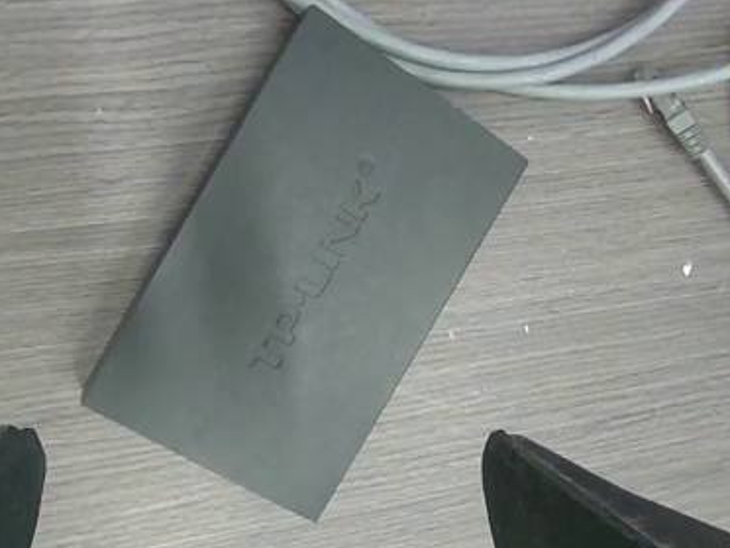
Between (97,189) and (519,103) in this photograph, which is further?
(519,103)

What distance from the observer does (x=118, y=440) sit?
0.282m

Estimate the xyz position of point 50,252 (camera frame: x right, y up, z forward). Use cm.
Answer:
(-11.4, 0.8, 26.9)

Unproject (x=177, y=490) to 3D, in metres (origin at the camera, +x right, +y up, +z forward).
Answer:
(-0.073, -0.085, 0.290)

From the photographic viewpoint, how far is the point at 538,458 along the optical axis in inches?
4.83

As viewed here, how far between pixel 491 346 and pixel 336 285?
85 millimetres

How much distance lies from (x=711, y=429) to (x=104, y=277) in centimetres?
28.0

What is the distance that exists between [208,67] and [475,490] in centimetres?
20.4

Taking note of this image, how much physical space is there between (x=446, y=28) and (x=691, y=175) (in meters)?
0.128

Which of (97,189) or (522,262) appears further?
(522,262)

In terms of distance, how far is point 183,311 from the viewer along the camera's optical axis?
262 mm

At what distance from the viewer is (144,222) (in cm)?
27.9

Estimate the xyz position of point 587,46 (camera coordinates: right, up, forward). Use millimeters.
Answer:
(87, 90, 327)

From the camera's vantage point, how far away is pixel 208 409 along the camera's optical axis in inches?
10.51

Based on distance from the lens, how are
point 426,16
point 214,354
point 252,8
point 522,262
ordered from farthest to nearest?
point 522,262 > point 426,16 > point 252,8 > point 214,354

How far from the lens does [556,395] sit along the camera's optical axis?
34.1 centimetres

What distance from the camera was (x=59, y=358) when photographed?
0.273m

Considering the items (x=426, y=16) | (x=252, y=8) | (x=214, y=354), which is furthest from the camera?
(x=426, y=16)

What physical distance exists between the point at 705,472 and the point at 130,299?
275 millimetres

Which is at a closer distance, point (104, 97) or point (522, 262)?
point (104, 97)

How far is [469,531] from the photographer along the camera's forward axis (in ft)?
1.093

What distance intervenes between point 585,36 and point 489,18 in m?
0.043

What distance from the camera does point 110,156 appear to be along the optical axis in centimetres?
27.4
